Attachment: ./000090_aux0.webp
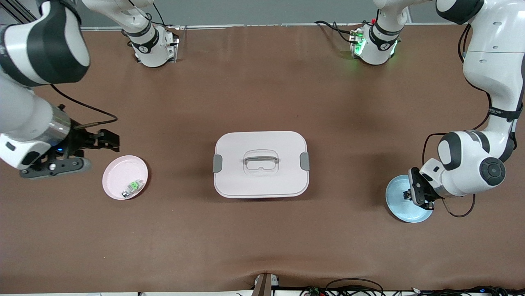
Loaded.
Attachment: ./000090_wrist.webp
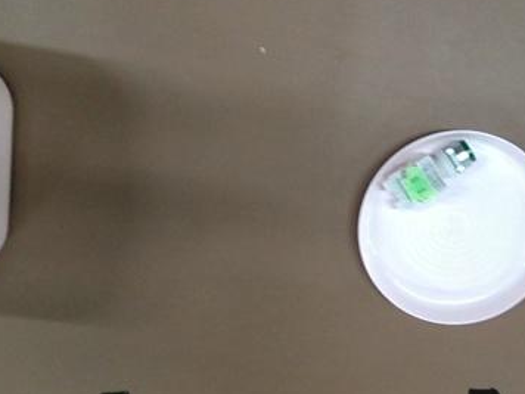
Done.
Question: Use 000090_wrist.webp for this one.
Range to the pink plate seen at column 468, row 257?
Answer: 526 mm

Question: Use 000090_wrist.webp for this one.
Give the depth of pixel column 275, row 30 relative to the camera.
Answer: 511 mm

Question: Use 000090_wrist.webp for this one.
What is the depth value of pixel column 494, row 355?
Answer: 543 mm

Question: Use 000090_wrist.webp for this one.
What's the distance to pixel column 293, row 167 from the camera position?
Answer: 533 mm

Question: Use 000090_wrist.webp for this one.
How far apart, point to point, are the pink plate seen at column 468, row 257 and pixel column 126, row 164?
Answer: 334 mm

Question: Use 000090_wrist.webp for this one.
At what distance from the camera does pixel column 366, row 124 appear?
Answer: 517 mm

